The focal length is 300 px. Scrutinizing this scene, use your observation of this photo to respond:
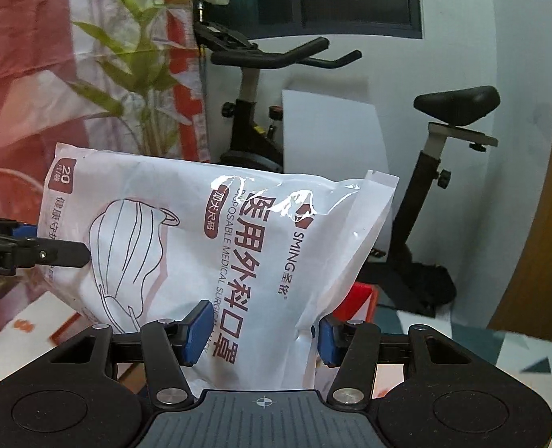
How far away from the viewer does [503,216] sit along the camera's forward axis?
662 mm

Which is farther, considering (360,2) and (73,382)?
(360,2)

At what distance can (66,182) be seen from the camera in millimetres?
178

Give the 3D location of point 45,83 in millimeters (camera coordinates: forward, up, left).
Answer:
(412, 287, 447)

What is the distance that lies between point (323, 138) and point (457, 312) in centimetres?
81.2

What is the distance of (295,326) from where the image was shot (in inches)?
4.51

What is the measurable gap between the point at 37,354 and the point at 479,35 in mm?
1451

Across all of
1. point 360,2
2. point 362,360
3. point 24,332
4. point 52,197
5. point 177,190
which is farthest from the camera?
point 360,2

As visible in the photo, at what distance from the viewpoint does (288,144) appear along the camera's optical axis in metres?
0.871

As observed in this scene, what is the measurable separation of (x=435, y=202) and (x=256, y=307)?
112.7 centimetres

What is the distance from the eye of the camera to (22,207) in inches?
16.98

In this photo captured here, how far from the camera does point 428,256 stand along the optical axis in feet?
3.814

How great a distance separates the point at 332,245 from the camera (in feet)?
0.375

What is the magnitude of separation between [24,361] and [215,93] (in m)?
1.006

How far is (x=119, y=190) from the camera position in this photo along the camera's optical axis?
0.531ft

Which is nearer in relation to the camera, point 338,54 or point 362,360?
point 362,360

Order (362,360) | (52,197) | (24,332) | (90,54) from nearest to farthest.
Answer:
(362,360) < (52,197) < (24,332) < (90,54)

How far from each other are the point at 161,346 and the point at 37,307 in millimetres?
615

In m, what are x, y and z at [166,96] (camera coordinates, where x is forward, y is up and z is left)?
(0.719, 0.348, 0.289)

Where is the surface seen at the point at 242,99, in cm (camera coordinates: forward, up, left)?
(91.5, 40.6, 10.5)

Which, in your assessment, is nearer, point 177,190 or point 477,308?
point 177,190

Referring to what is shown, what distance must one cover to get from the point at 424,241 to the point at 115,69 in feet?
3.998

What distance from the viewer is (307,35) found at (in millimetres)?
1056
